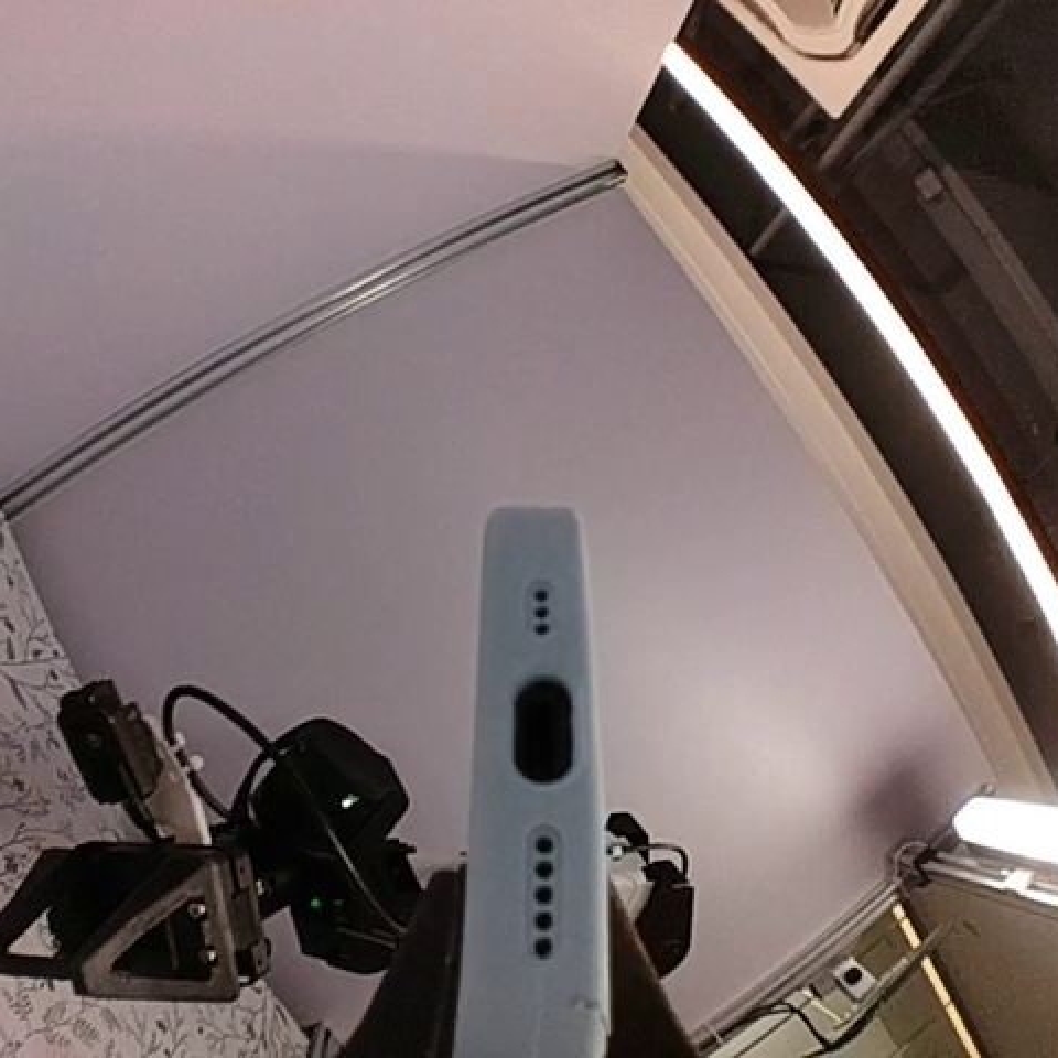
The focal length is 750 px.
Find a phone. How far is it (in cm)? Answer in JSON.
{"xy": [534, 975], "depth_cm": 5.6}
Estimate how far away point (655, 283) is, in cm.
97.9
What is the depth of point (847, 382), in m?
2.603
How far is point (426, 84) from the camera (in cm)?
62.1
